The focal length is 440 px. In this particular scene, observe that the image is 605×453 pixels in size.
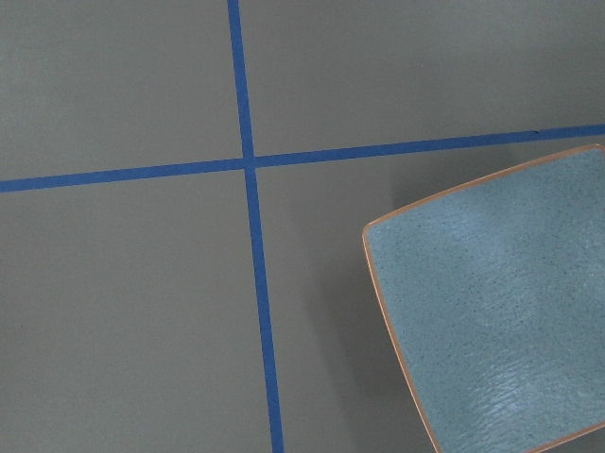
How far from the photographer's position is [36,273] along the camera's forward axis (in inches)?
15.17

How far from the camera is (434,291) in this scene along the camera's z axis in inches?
13.55

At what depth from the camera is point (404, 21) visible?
0.414m

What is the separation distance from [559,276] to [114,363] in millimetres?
381

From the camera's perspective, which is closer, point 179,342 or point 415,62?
point 179,342

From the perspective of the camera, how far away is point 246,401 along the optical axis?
387 mm

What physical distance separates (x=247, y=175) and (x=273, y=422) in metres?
0.222

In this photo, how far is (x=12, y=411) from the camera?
0.377 m

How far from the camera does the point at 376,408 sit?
39.0 centimetres

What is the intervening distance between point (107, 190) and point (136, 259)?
0.067 m

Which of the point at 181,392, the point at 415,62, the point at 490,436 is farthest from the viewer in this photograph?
the point at 415,62

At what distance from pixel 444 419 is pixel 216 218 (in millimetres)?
250

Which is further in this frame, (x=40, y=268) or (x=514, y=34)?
(x=514, y=34)

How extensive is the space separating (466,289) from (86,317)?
323mm

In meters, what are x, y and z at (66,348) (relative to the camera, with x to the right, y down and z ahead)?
(-0.206, 0.105, 0.382)

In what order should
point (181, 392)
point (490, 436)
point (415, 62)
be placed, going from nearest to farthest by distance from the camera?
point (490, 436) → point (181, 392) → point (415, 62)

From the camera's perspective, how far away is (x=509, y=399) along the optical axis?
1.114 feet

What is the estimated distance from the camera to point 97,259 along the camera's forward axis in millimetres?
389

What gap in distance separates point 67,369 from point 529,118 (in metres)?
0.477

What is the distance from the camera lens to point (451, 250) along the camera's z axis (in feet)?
1.138

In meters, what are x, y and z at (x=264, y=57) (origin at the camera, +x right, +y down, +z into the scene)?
(-0.035, -0.159, 0.406)

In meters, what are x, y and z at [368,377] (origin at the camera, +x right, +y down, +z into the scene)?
(0.059, 0.133, 0.391)
